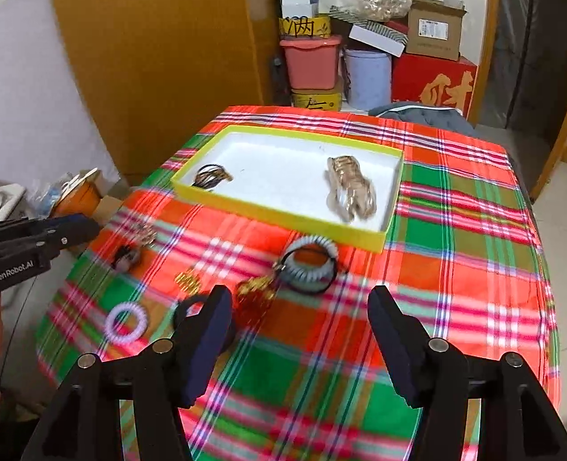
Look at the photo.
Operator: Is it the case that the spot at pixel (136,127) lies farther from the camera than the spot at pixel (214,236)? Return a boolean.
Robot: true
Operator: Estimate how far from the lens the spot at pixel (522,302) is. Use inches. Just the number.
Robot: 7.9
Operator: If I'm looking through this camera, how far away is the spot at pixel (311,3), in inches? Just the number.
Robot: 29.6
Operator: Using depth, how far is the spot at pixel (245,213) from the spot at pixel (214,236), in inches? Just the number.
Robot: 1.8
